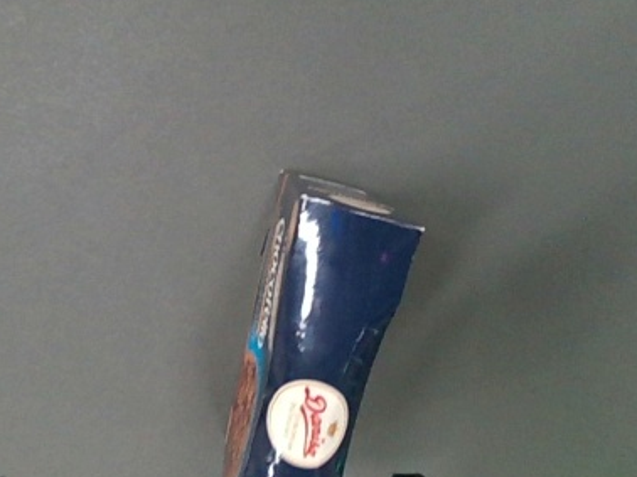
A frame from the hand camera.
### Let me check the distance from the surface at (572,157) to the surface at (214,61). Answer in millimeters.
185

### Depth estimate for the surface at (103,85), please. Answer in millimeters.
322

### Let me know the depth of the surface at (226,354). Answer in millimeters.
354

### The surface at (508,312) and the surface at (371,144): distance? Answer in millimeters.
118

